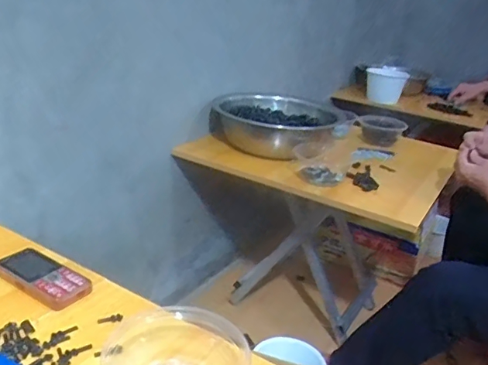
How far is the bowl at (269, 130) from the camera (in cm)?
128.5
